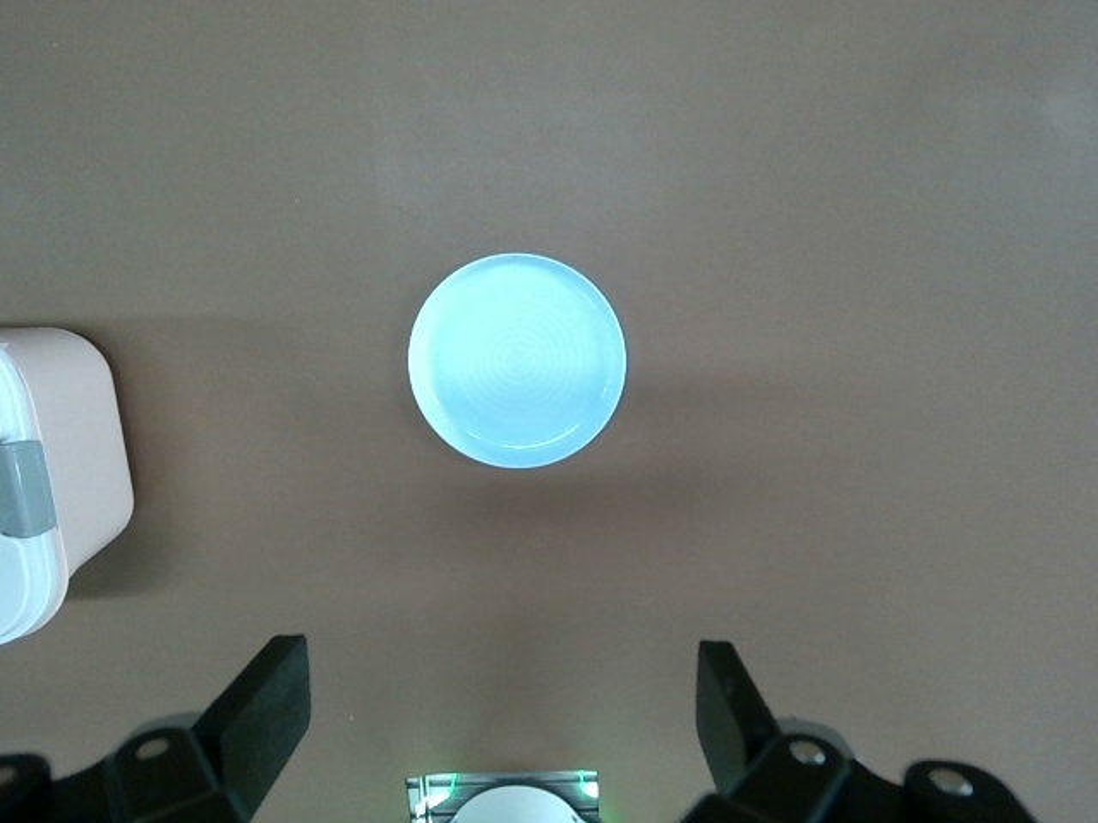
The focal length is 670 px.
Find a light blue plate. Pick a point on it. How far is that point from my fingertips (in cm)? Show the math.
Where the fingertips would meet: pixel (509, 655), depth: about 16.4 cm
Light blue plate: pixel (517, 350), depth: about 57.6 cm
Forward = object depth - fingertip depth = 57.6 - 16.4 = 41.2 cm
Right of the fingertips: about -2.0 cm
Down from the fingertips: about -11.5 cm
Straight-line distance = sqrt(forward^2 + right^2 + down^2) = sqrt(41.2^2 + (-2.0)^2 + (-11.5)^2) = 42.8 cm
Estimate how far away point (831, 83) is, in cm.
53.5
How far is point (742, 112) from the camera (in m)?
0.539
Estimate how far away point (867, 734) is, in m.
0.681
